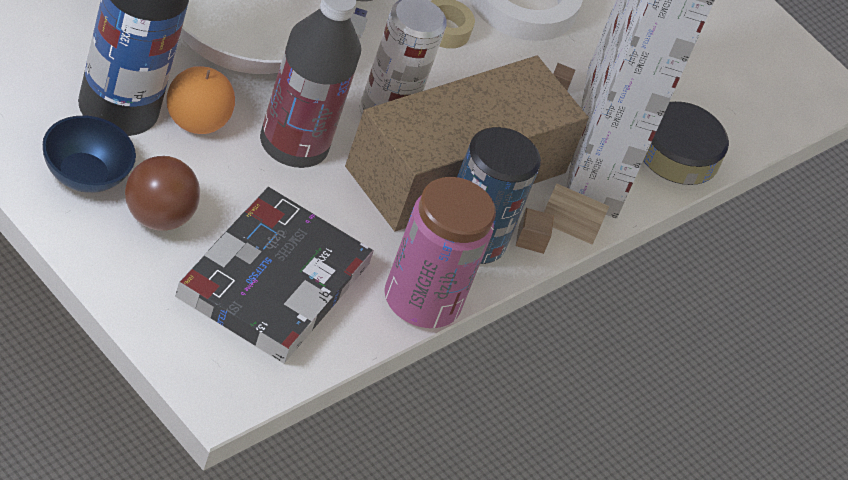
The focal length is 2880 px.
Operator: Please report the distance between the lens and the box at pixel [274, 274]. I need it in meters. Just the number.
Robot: 2.54
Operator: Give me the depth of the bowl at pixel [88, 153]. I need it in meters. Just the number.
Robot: 2.61
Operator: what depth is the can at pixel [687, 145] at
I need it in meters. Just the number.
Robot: 2.76
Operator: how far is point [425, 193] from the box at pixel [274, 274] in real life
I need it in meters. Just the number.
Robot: 0.16
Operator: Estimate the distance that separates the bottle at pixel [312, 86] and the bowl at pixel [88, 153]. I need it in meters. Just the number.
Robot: 0.21
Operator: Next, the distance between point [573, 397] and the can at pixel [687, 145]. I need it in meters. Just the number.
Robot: 0.86
